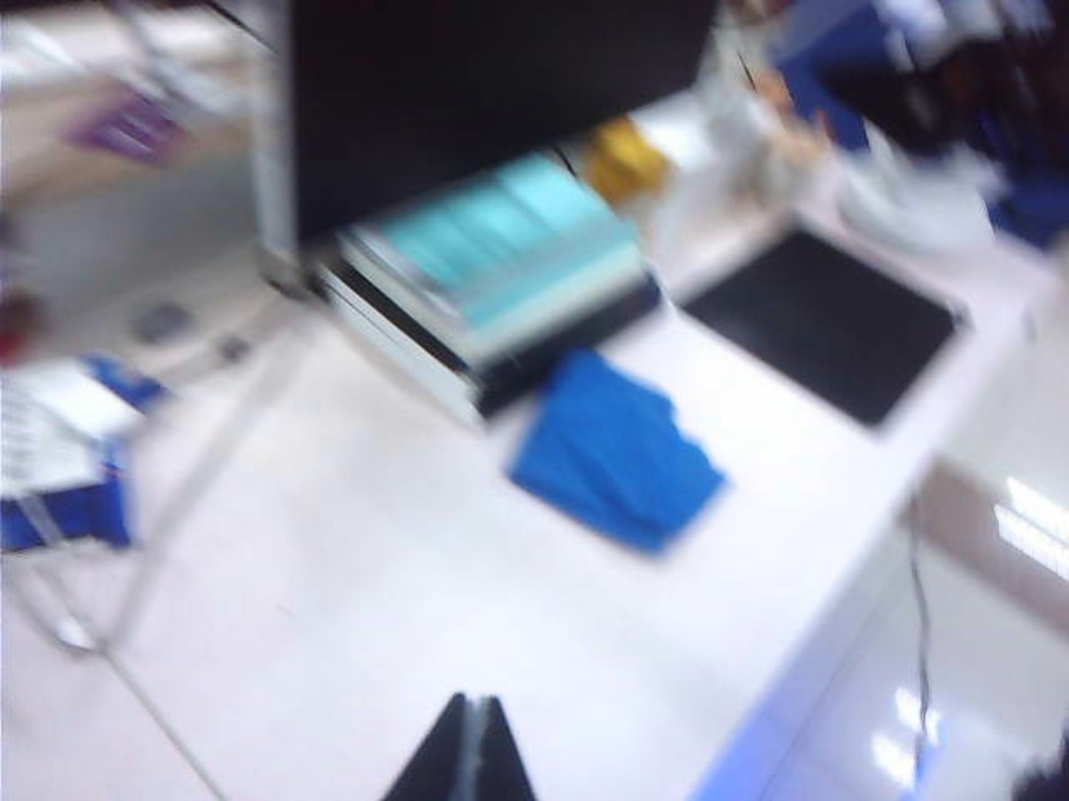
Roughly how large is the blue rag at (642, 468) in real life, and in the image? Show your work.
Real span ≈ 16.8 cm
Endpoints: (541, 411), (704, 503)
Span in pixels = sqrt((704 - 541)^2 + (503 - 411)^2) = 187 px
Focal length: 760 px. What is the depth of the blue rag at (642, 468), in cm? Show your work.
Depth = focal length * real span / span in pixels = 760 * 16.8 / 187 = 68.3 cm
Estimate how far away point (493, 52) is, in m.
0.569
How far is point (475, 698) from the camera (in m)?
0.528
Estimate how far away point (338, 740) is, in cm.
49.3
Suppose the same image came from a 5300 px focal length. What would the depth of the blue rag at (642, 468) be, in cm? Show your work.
Depth = focal length * real span / span in pixels = 5300 * 16.8 / 187 = 476.1 cm
